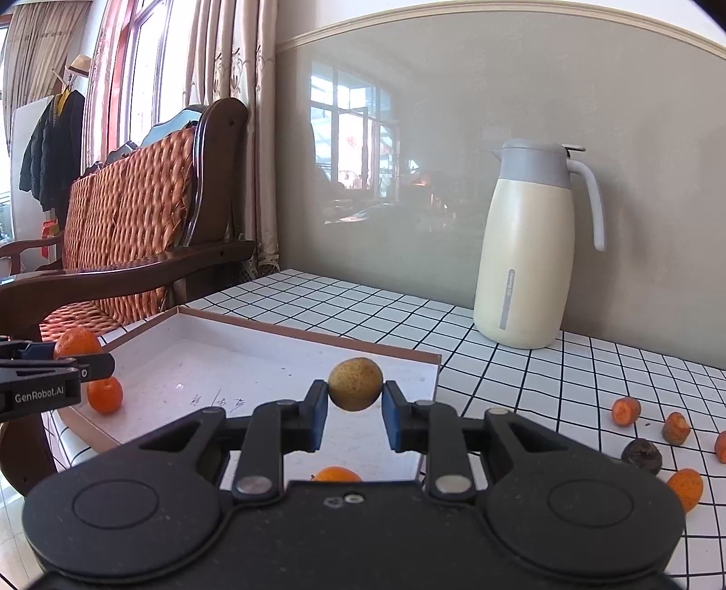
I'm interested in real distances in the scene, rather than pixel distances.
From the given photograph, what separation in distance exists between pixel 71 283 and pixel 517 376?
0.643 m

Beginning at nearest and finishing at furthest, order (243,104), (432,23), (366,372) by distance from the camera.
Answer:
(366,372), (432,23), (243,104)

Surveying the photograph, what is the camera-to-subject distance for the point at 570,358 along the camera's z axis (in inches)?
15.16

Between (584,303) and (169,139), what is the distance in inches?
37.75

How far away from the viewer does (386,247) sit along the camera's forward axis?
64.5 centimetres

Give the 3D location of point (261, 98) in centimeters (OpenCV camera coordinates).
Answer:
(-21.1, -47.5, 63.8)

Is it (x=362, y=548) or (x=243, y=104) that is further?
(x=243, y=104)

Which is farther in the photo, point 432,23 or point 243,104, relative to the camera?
point 243,104

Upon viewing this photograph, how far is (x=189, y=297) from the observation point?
2.117ft

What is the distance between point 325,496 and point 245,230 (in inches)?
30.34

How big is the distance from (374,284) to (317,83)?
0.459m

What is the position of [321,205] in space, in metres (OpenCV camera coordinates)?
(-0.071, -0.222, 0.701)

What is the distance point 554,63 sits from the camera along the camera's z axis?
36.6cm

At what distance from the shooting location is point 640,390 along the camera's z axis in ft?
0.982

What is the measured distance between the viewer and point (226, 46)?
2.016ft

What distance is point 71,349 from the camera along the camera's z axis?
17.3 centimetres

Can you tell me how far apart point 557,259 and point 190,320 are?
47.1 cm

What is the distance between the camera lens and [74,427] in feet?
0.697

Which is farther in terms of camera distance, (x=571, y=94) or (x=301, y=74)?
(x=301, y=74)

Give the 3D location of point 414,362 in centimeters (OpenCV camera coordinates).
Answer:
(5.6, 5.1, 31.8)

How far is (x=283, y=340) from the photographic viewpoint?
35.7 cm

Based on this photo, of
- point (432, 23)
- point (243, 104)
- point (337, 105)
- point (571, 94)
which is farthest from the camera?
point (243, 104)

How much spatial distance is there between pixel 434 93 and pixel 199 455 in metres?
0.625
